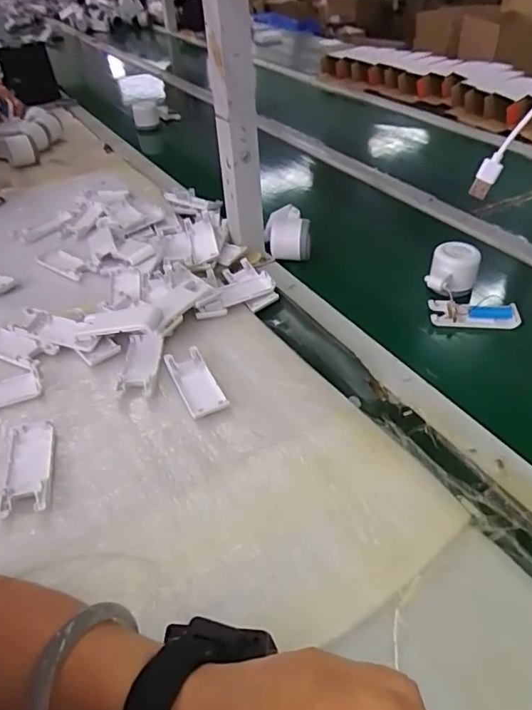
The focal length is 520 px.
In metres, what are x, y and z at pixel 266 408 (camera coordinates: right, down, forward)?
(0.000, 0.054, 0.527)

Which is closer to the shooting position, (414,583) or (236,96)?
(414,583)

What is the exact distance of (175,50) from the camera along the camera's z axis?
2.356 m

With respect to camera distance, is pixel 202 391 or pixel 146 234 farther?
pixel 146 234

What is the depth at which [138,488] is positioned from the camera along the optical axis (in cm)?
46.0

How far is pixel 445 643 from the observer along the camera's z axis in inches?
13.72

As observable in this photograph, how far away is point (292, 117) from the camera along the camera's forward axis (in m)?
1.544

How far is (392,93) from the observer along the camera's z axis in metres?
1.424

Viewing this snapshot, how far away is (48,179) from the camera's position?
1.081m

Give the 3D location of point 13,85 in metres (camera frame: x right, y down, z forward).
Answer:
(-0.659, -0.704, 1.420)

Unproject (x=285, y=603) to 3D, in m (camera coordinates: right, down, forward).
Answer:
(0.014, 0.175, 0.362)

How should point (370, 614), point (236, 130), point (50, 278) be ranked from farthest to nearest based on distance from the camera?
point (50, 278), point (236, 130), point (370, 614)

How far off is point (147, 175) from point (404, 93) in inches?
31.36

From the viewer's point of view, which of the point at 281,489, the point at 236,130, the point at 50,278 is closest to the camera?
the point at 281,489

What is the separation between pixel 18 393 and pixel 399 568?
41.1cm

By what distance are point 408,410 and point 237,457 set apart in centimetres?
17.8

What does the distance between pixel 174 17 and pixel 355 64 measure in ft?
4.433

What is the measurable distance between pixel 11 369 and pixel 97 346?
0.095 meters

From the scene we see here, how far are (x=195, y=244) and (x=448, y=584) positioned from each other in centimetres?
56.0

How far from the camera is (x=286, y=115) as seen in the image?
1551 mm

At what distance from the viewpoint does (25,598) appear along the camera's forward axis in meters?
0.334

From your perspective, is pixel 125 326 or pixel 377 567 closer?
pixel 377 567

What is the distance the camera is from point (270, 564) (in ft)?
1.250
